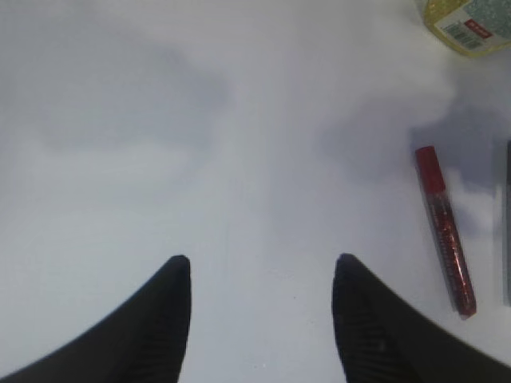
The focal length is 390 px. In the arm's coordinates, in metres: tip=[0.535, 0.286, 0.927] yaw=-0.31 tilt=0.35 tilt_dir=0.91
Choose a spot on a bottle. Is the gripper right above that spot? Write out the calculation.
Bottle: at (467, 23)
Where the gripper would land: (231, 214)
Gap right in the picture ≈ 0.149 m
Gap up in the picture ≈ 0.129 m
Picture right, in the arm's axes = (cos(yaw), sin(yaw)) = (cos(-0.31), sin(-0.31)) = (0.952, -0.305)
Picture up, in the arm's axes = (-sin(yaw), cos(yaw)) = (0.305, 0.952)
Move = gap right × picture right + gap up × picture up = 0.149 × (0.952, -0.305) + 0.129 × (0.305, 0.952) = (0.181, 0.077) m
New position = tip + move = (0.535, 0.286) + (0.181, 0.077) = (0.716, 0.363) m
Length of the move = √(0.181² + 0.077²) = 0.197 m
Lined up (within 0.02 m)? 0.197 ≥ 0.02, so no
